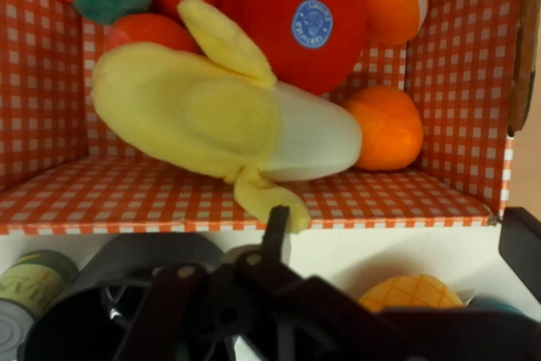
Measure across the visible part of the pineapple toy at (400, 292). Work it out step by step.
Real span ≈ 6.9 cm
Endpoints: (362, 295), (450, 290)
Span in pixels = √((450 - 362)² + (295 - 290)²) = 88 px
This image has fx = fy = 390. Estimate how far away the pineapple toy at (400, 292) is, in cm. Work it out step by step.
Distance from the camera = focal length × real span / span in pixels = 390 × 6.9 / 88 = 30.6 cm
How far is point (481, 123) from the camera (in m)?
0.213
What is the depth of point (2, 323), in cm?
22.5
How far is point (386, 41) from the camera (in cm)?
24.0
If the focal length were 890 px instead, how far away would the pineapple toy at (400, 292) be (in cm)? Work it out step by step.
Distance from the camera = focal length × real span / span in pixels = 890 × 6.9 / 88 = 69.8 cm
